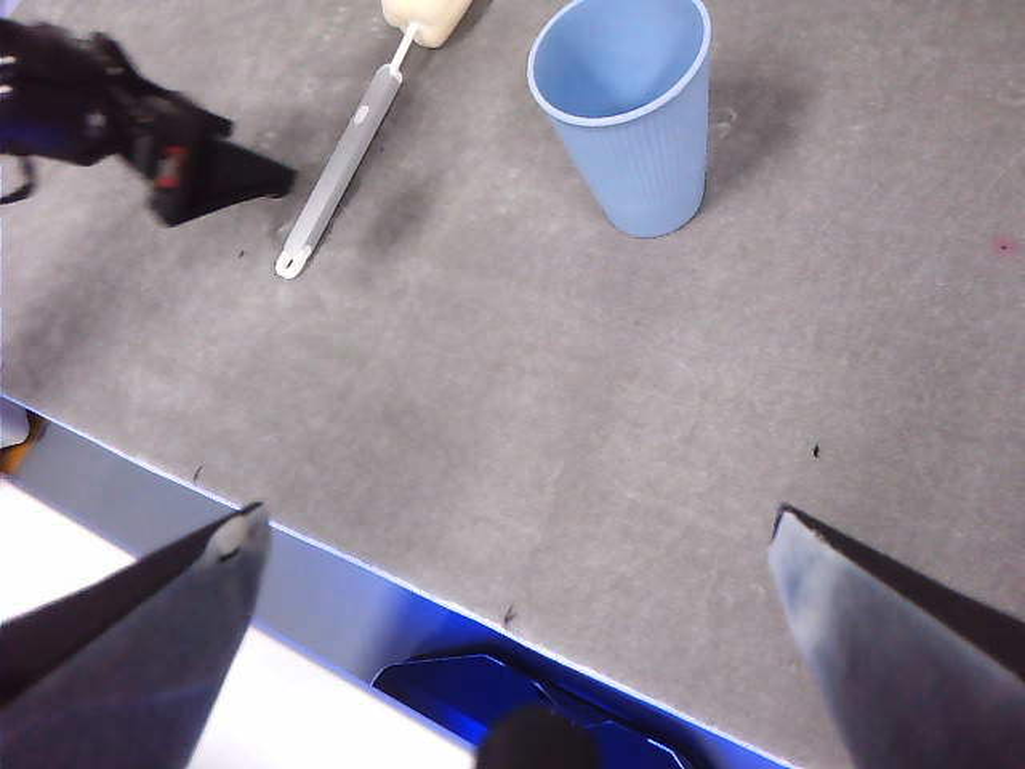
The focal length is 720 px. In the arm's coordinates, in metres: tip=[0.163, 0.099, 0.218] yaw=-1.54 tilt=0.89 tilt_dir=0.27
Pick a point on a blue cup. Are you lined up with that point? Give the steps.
Blue cup: pixel (617, 68)
Where the gripper would land, going straight down: (659, 662)
Gap right in the image ≈ 0.010 m, after correcting for the viewing angle (in raw pixels, the point is left of the landing spot)
Gap up in the image ≈ 0.276 m
Image right, in the arm's axes = (cos(yaw), sin(yaw)) = (cos(-1.54), sin(-1.54)) = (0.031, -1.000)
Image up, in the arm's axes = (-sin(yaw), cos(yaw)) = (1.000, 0.031)
Move = gap right × image right + gap up × image up = 0.010 × (0.031, -1.000) + 0.276 × (1.000, 0.031) = (0.276, -0.001) m
New position = tip + move = (0.163, 0.099) + (0.276, -0.001) = (0.439, 0.098) m
Distance to move = √(0.276² + (-0.001)²) = 0.276 m
Lined up (within 0.02 m)? 0.276 ≥ 0.02, so no
